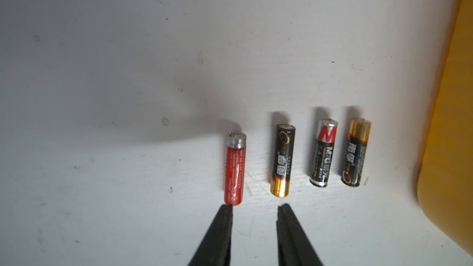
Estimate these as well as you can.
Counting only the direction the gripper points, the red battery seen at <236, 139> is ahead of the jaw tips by 0.039 metres.
